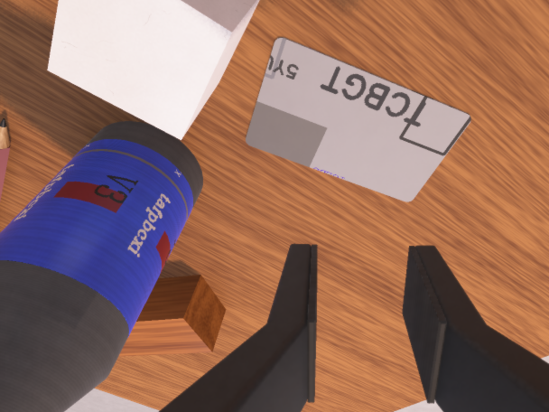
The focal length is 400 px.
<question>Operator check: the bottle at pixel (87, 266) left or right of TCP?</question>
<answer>It's left for the bottle at pixel (87, 266).</answer>
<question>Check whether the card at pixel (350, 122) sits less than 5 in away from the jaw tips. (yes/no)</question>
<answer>yes</answer>
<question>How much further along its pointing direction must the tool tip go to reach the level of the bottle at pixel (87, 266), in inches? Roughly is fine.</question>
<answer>It's 1 in.</answer>
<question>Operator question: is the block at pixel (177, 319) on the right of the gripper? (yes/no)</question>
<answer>no</answer>
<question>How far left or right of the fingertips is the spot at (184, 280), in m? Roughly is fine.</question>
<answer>0.10 m left, more or less.</answer>
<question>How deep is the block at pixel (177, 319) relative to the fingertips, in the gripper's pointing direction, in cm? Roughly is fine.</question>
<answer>Something like 11 cm.</answer>
